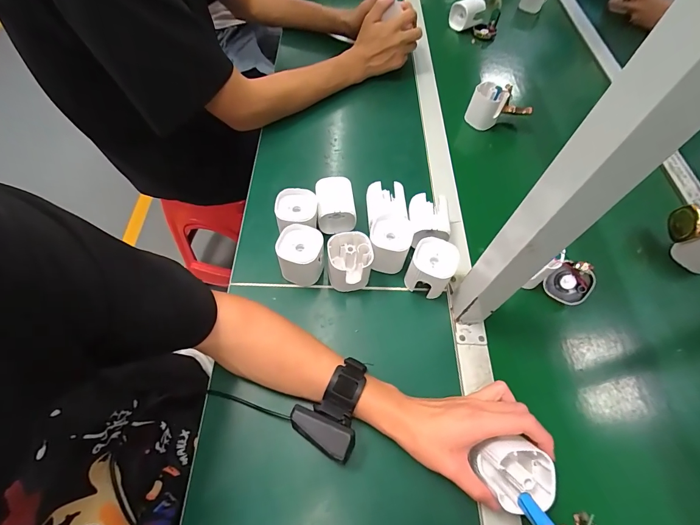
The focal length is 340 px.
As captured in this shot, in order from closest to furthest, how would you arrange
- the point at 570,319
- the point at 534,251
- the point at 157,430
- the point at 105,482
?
1. the point at 534,251
2. the point at 105,482
3. the point at 157,430
4. the point at 570,319

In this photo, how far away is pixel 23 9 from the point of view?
0.44 meters

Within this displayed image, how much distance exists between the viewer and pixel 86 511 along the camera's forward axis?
301mm

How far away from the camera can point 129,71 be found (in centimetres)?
45.9

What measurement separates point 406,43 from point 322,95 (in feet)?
0.62

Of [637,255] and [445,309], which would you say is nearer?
[445,309]

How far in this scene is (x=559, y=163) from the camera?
248mm

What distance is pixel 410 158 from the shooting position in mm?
606

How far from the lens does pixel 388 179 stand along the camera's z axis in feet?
2.07

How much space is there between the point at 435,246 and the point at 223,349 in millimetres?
279

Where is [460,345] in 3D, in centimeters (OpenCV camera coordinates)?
(14.1, 10.6, 43.5)

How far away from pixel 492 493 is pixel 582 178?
0.28 metres

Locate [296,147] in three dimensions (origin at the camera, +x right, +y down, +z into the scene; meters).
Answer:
(-0.096, -0.204, 0.605)

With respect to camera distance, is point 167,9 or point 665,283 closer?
point 167,9

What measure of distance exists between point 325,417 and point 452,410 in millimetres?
128

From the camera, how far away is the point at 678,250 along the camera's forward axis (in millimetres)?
531

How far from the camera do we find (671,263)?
1.795 ft

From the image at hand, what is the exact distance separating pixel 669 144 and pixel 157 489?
0.58m

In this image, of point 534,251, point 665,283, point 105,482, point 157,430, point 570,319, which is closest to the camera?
point 534,251

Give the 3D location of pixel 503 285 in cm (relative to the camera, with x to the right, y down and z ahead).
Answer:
(16.3, 2.4, 36.1)

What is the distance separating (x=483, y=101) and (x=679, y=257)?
40.3cm

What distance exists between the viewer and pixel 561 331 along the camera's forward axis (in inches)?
26.33

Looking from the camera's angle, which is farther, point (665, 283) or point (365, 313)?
point (665, 283)
